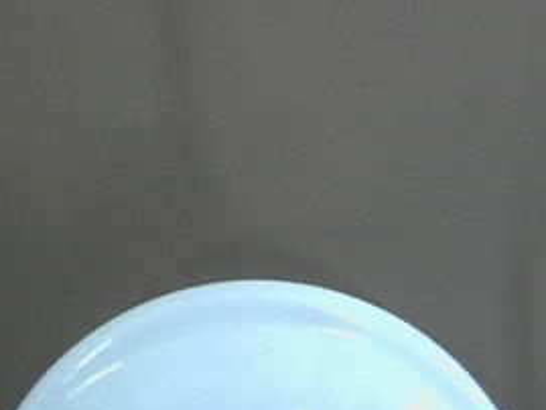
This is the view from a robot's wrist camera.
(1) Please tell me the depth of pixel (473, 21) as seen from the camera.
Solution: 192 millimeters
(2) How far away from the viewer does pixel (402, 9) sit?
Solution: 192 millimeters
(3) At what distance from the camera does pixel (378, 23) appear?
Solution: 192 millimeters
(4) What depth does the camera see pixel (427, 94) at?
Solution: 193 millimeters
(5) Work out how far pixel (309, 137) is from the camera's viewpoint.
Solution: 193 millimeters
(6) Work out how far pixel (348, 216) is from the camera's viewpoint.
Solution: 195 millimeters
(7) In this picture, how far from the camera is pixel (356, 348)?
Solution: 190 millimeters
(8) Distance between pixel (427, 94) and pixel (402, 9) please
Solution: 18 millimeters
